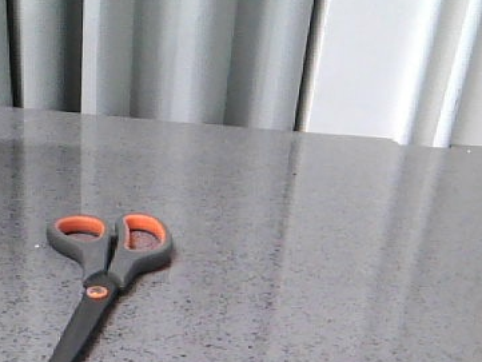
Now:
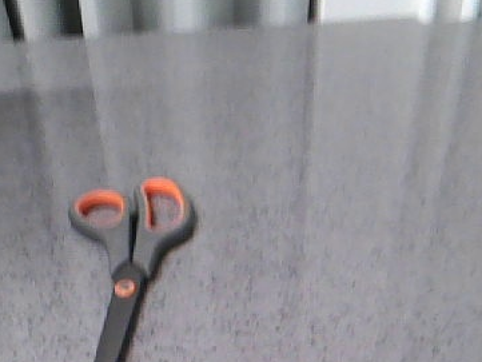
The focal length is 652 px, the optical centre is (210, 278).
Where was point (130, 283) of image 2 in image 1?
[102, 290]
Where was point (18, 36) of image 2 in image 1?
[17, 106]
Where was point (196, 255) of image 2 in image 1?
[172, 281]
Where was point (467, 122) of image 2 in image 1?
[440, 216]
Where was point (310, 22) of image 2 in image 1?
[295, 130]
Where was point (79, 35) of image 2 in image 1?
[77, 112]
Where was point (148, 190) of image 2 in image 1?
[130, 221]
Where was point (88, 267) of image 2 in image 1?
[60, 277]
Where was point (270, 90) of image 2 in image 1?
[255, 171]
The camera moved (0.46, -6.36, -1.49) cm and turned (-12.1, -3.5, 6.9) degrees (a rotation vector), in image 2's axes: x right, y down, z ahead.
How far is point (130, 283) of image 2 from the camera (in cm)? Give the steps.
Match in image 1: (102, 290)
Lens distortion: small
Corrected for the turn = (102, 290) rotated by (12.1, 3.5, -6.9) degrees = (135, 162)
Shift in y = 162 - 283 = -121 px
Pixels from centre = 162 - 278 = -116 px
Depth = (focal length * move down - pixels from centre * move ahead) / shift = (652 * (-6.36) - (-116) * (-1.49)) / (-121) = (-4146.72 - 172.84) / (-121) = -4319.56 / (-121) = 35.7 cm
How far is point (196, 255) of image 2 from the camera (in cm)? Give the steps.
Match in image 1: (172, 281)
Lens distortion: small
Corrected for the turn = (172, 281) rotated by (12.1, 3.5, -6.9) degrees = (204, 144)
Shift in y = 144 - 255 = -111 px
Pixels from centre = 144 - 278 = -134 px
Depth = (focal length * move down - pixels from centre * move ahead) / shift = (652 * (-6.36) - (-134) * (-1.49)) / (-111) = (-4146.72 - 199.66) / (-111) = -4346.38 / (-111) = 39.2 cm
